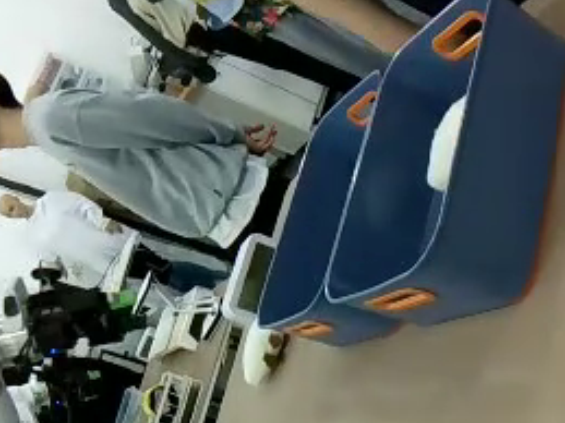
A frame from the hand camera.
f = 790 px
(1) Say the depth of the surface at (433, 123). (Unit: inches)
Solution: 31.9 in
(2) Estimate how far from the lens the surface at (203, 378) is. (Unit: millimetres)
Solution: 2188 mm
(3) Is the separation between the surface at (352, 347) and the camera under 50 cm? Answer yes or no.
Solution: no
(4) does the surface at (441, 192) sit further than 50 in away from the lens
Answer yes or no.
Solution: no
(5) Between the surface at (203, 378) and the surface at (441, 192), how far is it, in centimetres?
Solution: 154.7 cm
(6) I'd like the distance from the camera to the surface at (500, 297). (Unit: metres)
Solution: 0.585 m
